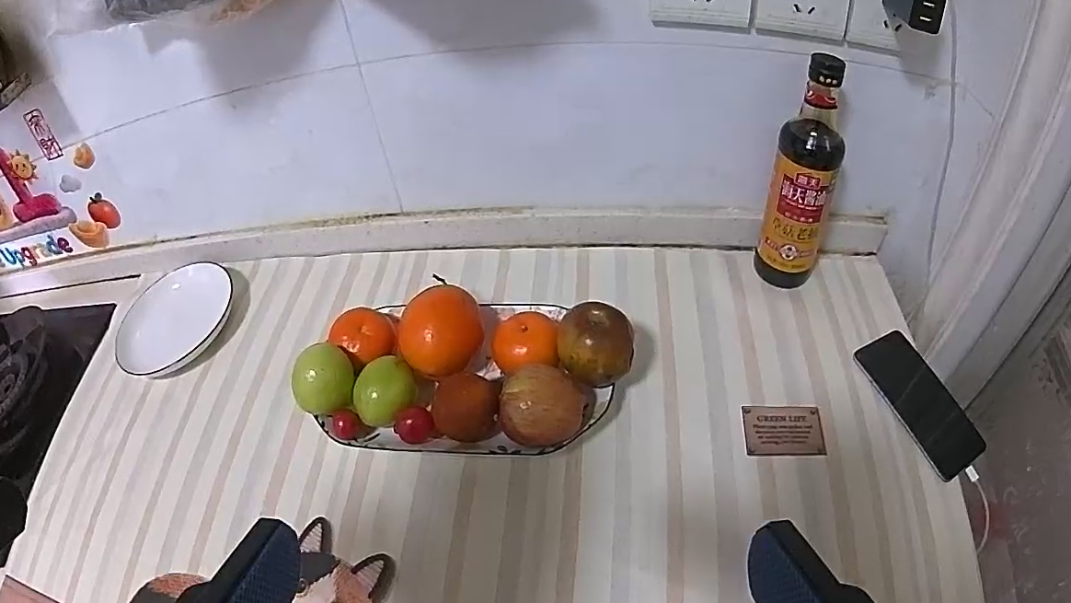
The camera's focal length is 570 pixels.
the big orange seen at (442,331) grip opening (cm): 8
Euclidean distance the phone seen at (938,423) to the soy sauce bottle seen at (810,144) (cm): 28
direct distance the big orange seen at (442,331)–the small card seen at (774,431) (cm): 29
